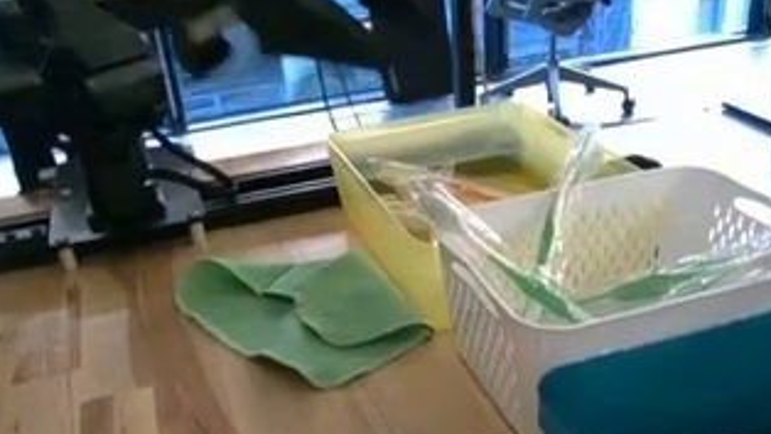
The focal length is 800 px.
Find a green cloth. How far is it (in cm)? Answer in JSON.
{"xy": [315, 315], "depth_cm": 53.5}
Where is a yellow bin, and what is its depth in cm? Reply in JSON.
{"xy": [489, 131], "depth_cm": 74.4}
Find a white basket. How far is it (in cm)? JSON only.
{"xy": [708, 214], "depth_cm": 50.6}
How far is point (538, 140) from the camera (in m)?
0.71
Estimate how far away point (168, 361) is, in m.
0.52
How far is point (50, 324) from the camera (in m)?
0.57
